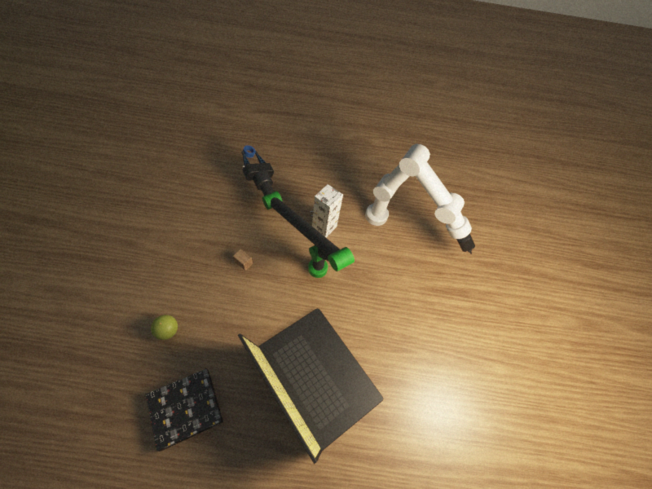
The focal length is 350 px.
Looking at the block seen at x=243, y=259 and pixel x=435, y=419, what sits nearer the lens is pixel x=435, y=419.
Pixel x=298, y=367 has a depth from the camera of 1108 mm.
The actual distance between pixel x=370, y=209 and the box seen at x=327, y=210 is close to 262 mm.
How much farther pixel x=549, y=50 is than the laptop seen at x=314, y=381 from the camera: 1096 mm.
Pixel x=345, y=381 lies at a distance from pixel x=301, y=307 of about 281 mm.
